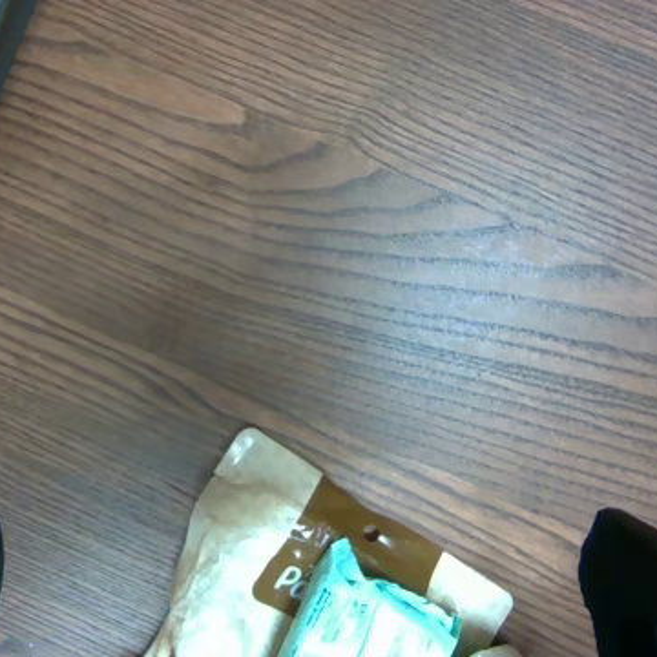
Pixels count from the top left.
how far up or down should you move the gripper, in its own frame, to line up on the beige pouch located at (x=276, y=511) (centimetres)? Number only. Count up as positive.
-11.9
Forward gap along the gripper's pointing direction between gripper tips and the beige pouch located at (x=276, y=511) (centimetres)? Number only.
13.3
